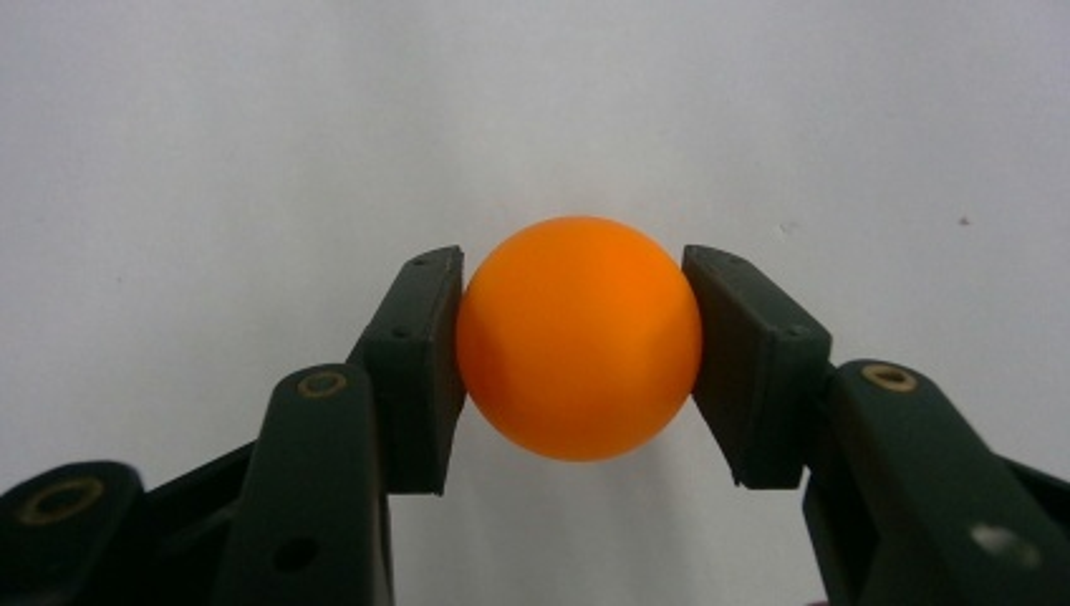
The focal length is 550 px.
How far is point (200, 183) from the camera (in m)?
0.151
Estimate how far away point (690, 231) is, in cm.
14.4
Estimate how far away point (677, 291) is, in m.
0.093
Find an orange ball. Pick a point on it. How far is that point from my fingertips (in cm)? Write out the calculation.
Where the fingertips would meet: at (577, 344), depth: about 11.2 cm
Orange ball: at (576, 316), depth: about 8.7 cm
Ahead = object depth - fingertip depth = 8.7 - 11.2 = -2.5 cm
Right of the fingertips: about -0.2 cm
Down from the fingertips: about -0.6 cm
Distance = sqrt(ahead^2 + right^2 + down^2) = sqrt((-2.5)^2 + (-0.2)^2 + (-0.6)^2) = 2.6 cm
